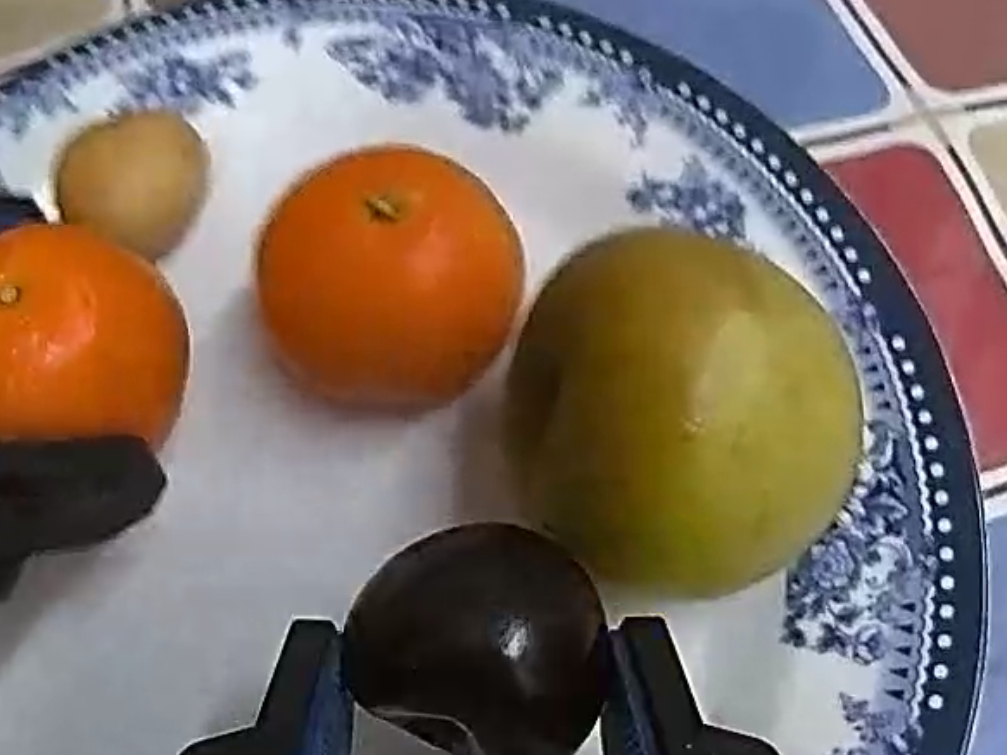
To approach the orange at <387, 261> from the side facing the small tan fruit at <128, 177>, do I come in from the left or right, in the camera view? left
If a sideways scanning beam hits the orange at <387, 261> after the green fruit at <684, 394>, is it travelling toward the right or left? left
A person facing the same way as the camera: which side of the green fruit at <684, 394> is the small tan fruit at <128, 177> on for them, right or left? left
